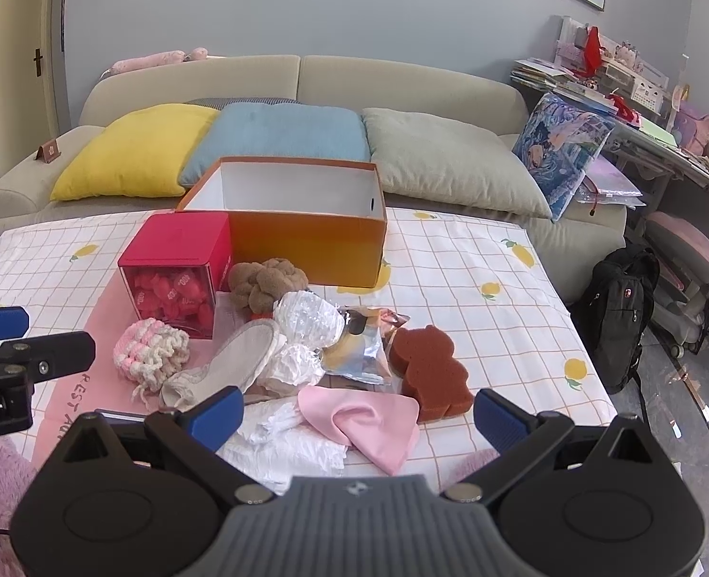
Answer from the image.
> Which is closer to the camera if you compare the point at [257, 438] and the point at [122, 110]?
The point at [257, 438].
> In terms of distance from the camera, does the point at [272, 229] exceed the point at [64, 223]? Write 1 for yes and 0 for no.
0
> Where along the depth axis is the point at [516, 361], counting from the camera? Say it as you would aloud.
Four hundred thirty-nine millimetres.
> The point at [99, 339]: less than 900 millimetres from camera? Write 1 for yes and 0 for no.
1
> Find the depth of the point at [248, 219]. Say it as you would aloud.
Four hundred forty-eight millimetres.
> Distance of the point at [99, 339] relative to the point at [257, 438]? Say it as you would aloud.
Two hundred ninety-four millimetres.
